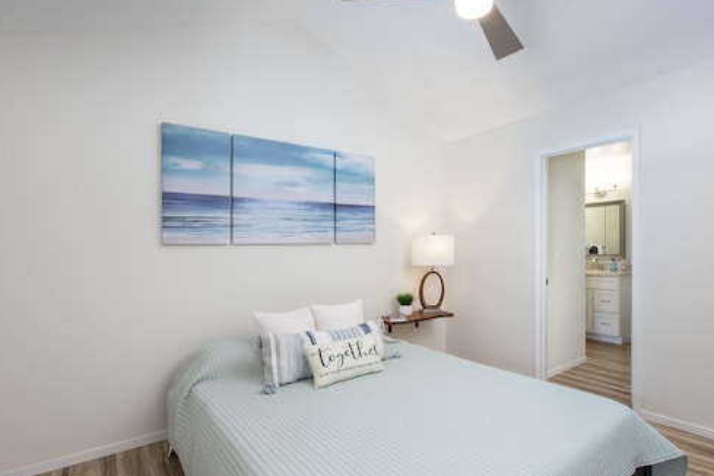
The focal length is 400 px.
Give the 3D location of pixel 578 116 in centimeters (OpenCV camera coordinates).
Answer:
(171, -93, 291)

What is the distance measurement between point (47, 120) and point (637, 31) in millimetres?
3380

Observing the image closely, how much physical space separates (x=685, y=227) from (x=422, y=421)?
2.13 m

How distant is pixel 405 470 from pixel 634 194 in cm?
245

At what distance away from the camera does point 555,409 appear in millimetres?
1634

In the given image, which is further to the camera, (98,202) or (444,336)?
(444,336)

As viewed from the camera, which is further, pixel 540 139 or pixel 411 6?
pixel 540 139

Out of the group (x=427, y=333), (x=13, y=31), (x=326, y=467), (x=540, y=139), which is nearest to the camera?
(x=326, y=467)

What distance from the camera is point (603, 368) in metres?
3.56

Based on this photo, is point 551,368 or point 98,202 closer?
point 98,202

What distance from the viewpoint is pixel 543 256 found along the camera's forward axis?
10.5ft

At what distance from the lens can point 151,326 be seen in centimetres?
257

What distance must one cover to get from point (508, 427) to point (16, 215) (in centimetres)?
262

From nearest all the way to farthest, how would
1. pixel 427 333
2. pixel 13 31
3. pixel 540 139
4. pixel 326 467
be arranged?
pixel 326 467, pixel 13 31, pixel 540 139, pixel 427 333

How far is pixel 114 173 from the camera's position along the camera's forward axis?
250 centimetres

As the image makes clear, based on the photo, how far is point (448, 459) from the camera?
4.27 feet

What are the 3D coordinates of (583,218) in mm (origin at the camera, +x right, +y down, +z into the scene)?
(2367, -204, 3914)

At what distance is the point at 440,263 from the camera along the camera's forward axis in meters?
3.38

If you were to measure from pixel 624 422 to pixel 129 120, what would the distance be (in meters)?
3.03

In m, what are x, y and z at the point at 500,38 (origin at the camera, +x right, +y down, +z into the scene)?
(0.73, -1.00, 1.96)

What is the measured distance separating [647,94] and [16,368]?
4.09 m

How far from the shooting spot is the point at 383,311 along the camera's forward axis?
3.53m

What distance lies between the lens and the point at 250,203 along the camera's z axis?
288 cm
